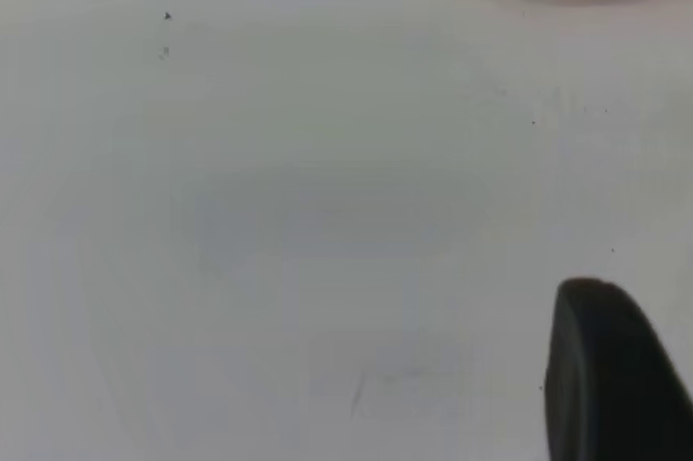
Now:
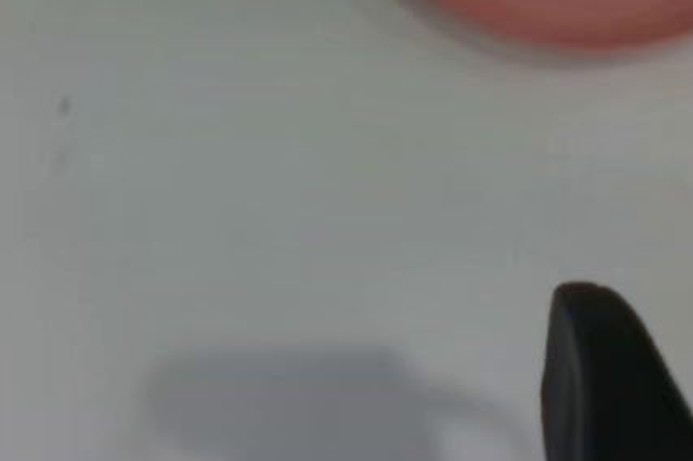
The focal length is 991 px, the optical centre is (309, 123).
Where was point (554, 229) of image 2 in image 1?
[563, 123]
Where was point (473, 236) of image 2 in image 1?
[496, 126]
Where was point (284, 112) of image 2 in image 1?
[341, 32]
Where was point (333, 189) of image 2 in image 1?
[380, 88]
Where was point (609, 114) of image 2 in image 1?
[607, 40]
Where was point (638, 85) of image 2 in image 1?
[631, 19]
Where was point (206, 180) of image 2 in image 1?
[276, 79]
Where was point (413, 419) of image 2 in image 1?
[445, 263]
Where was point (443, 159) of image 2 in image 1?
[471, 69]
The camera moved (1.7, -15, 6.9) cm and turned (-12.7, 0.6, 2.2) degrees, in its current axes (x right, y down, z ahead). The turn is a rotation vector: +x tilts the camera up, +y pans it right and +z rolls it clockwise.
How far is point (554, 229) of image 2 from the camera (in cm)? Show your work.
Same point in image 1: (563, 123)
Lens distortion: small
Corrected for the turn = (563, 123) rotated by (12.7, -0.6, -2.2) degrees = (554, -110)
Disparity in y = -110 − 229 = -339 px
Pixels from centre = -110 − 123 = -233 px
Depth = (focal length × move down − pixels from centre × move ahead) ÷ disparity = (991 × (-15) − (-233) × 6.9) ÷ (-339) = (-14865 − (-1607.7)) ÷ (-339) = -13257.3 ÷ (-339) = 39.1 cm
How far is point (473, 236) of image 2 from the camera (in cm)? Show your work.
Same point in image 1: (496, 126)
Lens distortion: small
Corrected for the turn = (496, 126) rotated by (12.7, -0.6, -2.2) degrees = (485, -104)
Disparity in y = -104 − 236 = -340 px
Pixels from centre = -104 − 123 = -227 px
Depth = (focal length × move down − pixels from centre × move ahead) ÷ disparity = (991 × (-15) − (-227) × 6.9) ÷ (-340) = (-14865 − (-1566.3)) ÷ (-340) = -13298.7 ÷ (-340) = 39.1 cm
